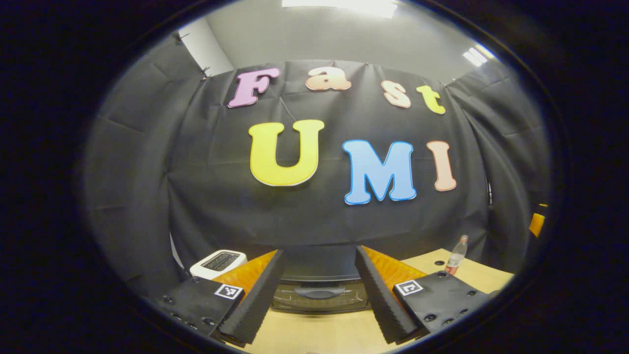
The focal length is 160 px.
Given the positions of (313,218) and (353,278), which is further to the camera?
(313,218)

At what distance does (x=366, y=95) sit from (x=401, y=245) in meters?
0.912

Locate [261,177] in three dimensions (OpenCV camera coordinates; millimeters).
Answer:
(-228, -15, 636)

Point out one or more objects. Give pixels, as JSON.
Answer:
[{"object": "plain grey ceiling", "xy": [344, 34]}]

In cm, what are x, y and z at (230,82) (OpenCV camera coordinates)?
(-56.9, -74.5, 74.8)

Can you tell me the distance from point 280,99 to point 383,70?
2.586 ft

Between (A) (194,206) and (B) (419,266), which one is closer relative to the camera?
(B) (419,266)

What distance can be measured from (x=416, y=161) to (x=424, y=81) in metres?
0.902

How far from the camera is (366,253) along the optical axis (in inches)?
5.08

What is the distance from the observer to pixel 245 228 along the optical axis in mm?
615

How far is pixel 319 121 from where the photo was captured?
69.0cm

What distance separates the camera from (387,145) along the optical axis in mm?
692

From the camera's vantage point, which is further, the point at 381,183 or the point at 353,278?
the point at 381,183

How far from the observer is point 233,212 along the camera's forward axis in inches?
24.52

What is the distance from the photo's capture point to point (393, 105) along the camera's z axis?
73.8 centimetres

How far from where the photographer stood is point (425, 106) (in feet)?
2.484

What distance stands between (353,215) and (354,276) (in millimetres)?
352

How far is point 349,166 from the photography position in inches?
26.29
